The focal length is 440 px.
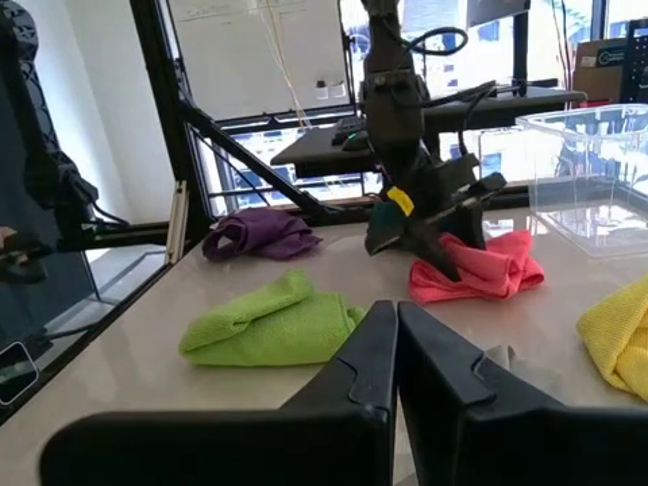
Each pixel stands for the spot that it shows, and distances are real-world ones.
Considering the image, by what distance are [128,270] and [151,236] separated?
7.148 feet

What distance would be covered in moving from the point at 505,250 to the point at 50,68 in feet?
9.86

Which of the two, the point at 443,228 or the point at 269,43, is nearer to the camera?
the point at 443,228

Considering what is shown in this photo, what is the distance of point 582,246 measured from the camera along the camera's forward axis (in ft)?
1.74

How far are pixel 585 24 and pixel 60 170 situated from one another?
3392mm

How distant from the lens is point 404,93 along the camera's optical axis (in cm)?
42.8

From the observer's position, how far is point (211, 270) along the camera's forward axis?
0.64m

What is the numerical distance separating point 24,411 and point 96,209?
48.9 cm

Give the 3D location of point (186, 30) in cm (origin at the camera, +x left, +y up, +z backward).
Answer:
(96.4, 151.0, -322.0)

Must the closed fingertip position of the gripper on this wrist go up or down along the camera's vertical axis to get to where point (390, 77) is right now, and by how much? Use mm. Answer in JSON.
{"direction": "up", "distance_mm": 184}

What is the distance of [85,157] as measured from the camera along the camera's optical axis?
2.89 m

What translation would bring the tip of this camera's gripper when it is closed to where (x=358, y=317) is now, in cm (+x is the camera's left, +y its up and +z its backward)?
(-1.5, -5.4, -32.3)

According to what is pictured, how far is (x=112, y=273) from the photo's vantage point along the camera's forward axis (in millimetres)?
2795

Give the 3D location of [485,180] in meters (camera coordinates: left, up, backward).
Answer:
(-0.186, 0.072, -0.495)

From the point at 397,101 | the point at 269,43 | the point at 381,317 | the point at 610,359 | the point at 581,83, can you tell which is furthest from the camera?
the point at 269,43

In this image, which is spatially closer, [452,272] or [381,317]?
[381,317]

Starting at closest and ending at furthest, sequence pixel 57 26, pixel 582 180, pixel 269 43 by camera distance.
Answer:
pixel 582 180 → pixel 57 26 → pixel 269 43

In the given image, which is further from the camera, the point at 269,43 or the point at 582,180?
the point at 269,43

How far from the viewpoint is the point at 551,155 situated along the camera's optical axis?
0.57 meters

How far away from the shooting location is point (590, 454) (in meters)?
0.04

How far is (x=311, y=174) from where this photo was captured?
44.83 inches

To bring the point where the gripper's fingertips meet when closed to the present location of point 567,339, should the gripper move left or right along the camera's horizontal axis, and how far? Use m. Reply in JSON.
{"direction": "right", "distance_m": 0.195}

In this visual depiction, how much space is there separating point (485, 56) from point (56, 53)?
2.63 m

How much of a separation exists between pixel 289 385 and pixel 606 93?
227.8cm

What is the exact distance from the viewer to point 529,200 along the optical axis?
686 mm

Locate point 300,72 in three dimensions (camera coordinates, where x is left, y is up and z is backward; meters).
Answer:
(0.159, 1.213, -3.167)

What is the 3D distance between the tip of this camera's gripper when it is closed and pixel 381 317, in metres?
0.02
